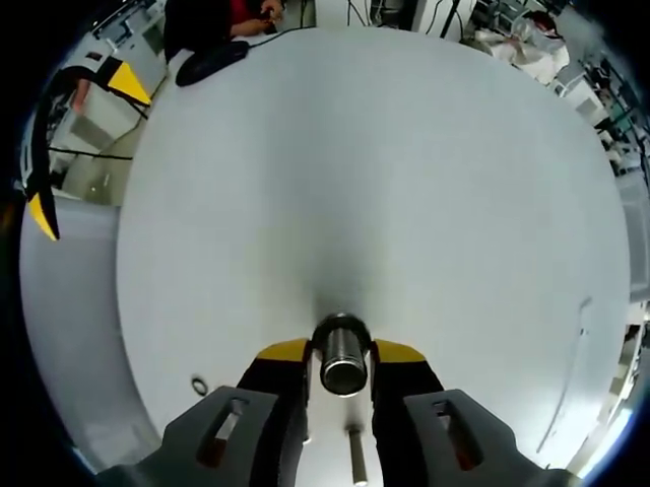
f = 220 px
What's the depth of the surface at <274, 329> in this frame? Give it in inches. No need to be exact. 5
Along the viewing direction, how far away is the surface at <458, 224>? Give it in inches. No need to be exact. 6
What depth does the camera see the surface at <370, 271> at? Give it in inches. No need to be exact. 6
